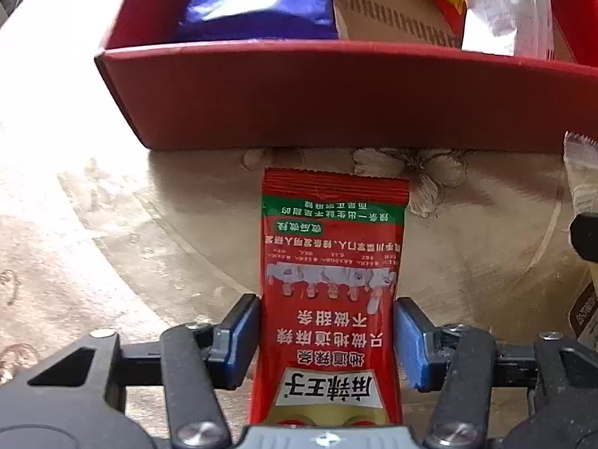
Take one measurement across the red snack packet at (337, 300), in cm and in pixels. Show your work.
True size ~ 4.5 cm
Edge pixels: (260, 296), (393, 303)
Apparent size = sqrt((393 - 260)**2 + (303 - 296)**2) = 133 px
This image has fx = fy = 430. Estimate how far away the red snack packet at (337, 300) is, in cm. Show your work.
Depth = focal length * true size / apparent size = 430 * 4.5 / 133 = 14.5 cm
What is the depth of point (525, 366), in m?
0.087
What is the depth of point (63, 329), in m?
0.162
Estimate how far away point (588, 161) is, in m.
0.142
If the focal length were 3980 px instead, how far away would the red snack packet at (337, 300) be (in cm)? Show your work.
Depth = focal length * true size / apparent size = 3980 * 4.5 / 133 = 134.7 cm
